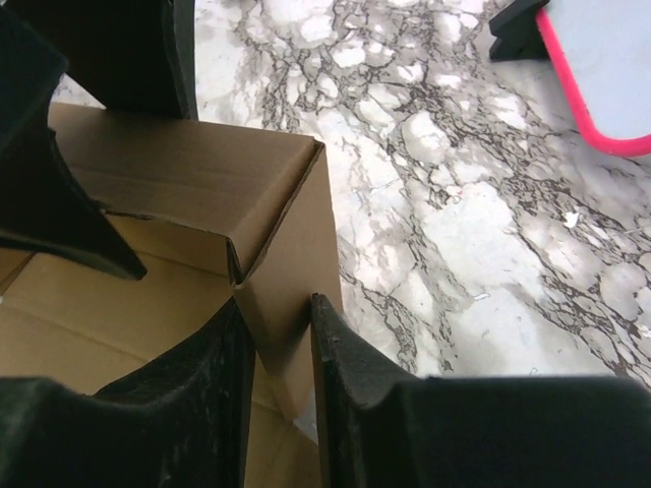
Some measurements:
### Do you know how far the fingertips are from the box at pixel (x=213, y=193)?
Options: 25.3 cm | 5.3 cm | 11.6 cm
5.3 cm

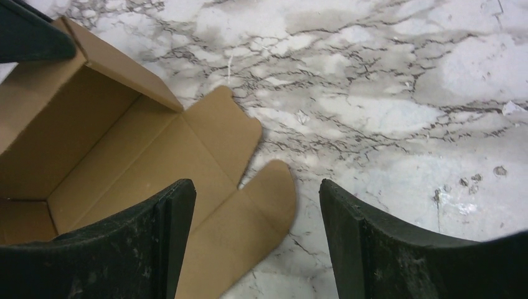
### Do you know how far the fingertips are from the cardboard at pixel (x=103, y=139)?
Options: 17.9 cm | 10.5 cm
17.9 cm

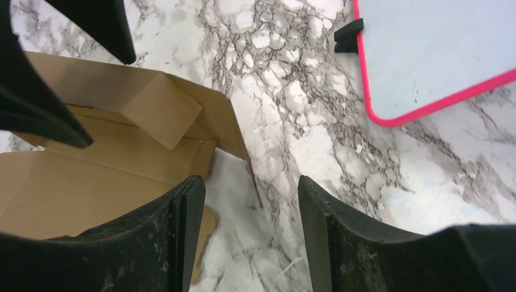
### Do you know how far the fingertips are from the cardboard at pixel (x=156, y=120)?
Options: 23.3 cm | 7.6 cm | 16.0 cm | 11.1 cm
7.6 cm

